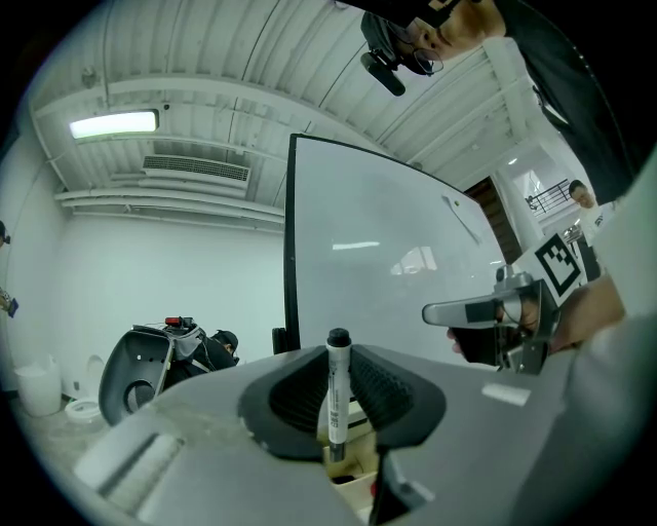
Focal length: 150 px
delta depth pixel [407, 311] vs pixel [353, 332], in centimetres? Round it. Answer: about 5 centimeters
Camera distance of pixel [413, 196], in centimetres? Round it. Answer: about 47 centimeters
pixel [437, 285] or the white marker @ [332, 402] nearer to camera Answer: the white marker @ [332, 402]
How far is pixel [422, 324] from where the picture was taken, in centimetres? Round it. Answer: about 31 centimeters
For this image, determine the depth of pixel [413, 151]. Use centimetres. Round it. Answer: about 148 centimeters
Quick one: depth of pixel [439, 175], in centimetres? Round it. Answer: about 173 centimeters
